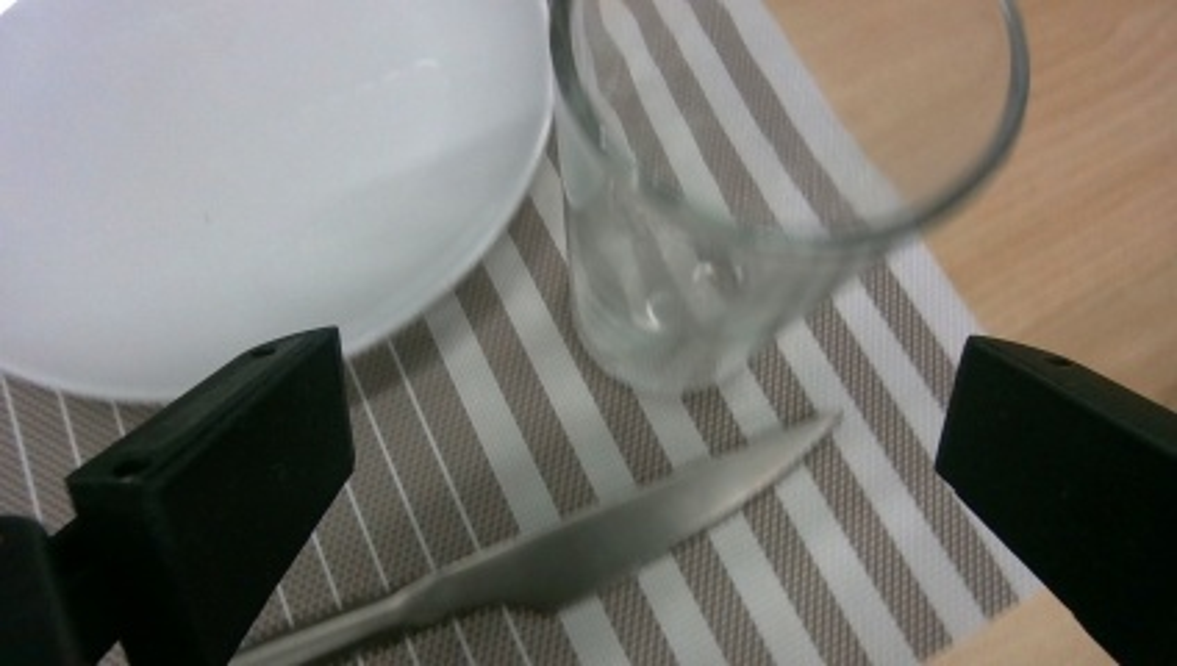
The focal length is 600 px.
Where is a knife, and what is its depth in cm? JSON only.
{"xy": [545, 567], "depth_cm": 15.9}
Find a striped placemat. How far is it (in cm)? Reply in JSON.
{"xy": [850, 575], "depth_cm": 16.4}
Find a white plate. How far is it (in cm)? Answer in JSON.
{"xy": [270, 151], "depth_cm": 19.2}
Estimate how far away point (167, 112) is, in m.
0.194
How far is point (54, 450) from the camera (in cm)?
16.7
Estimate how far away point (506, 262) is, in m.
0.186
